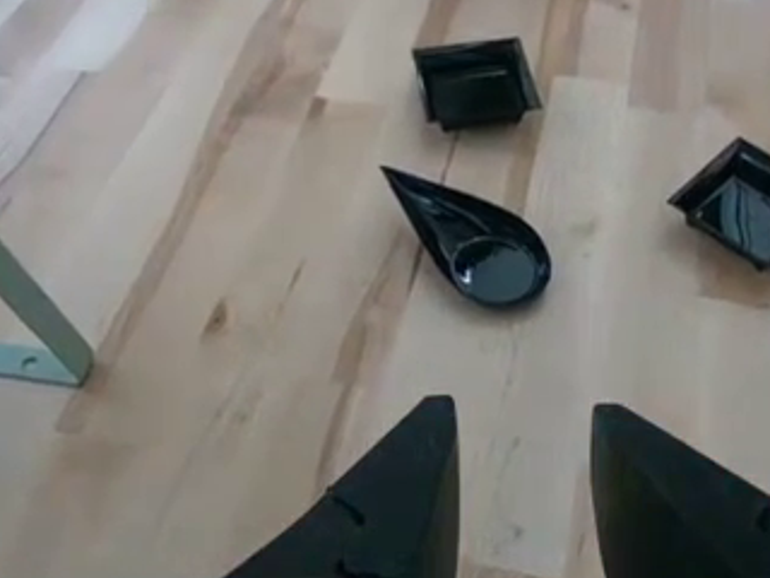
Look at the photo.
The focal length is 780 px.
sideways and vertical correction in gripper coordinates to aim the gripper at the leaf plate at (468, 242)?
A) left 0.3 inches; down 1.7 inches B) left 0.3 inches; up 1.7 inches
A) left 0.3 inches; down 1.7 inches
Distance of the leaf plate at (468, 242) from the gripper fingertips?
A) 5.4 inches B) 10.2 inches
B) 10.2 inches
